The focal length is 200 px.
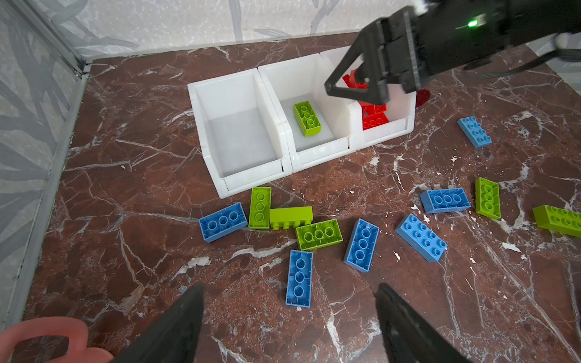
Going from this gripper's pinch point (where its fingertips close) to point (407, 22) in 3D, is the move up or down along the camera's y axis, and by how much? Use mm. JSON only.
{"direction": "up", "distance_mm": 177}

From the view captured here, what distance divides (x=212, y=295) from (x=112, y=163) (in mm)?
284

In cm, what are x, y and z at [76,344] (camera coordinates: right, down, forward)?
(-24.5, 17.7, 23.4)

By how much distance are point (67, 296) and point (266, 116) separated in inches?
14.55

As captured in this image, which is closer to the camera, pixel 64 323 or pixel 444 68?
pixel 444 68

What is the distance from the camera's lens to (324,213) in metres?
0.336

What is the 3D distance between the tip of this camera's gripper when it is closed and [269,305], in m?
0.216

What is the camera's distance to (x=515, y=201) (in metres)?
0.359

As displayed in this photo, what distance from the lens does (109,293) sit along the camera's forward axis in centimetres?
27.7

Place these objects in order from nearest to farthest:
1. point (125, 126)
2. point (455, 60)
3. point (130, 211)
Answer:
point (455, 60)
point (130, 211)
point (125, 126)

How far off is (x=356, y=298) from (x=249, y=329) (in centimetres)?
15.2

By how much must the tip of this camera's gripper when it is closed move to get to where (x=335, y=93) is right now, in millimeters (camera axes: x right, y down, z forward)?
(57, -151, 154)

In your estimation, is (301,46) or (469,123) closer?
(469,123)

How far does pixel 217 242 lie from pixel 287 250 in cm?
10.7

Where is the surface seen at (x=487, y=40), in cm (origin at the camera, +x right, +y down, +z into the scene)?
(15.9, -10.6, 16.3)

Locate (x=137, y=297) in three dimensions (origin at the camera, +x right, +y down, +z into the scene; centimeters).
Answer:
(-20.7, 14.8, 27.7)

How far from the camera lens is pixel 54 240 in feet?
0.992

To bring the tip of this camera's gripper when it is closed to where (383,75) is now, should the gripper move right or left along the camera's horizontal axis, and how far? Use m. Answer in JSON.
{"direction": "right", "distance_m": 0.091}

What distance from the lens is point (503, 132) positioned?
1.393 ft

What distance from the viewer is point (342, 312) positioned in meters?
0.279

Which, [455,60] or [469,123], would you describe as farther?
[469,123]

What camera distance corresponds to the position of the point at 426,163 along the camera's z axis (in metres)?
0.384

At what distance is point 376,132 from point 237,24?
43.4 centimetres

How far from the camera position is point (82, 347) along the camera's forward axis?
237mm

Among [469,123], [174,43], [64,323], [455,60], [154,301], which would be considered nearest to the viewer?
[455,60]

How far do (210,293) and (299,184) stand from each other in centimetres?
20.3

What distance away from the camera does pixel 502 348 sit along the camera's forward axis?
269mm
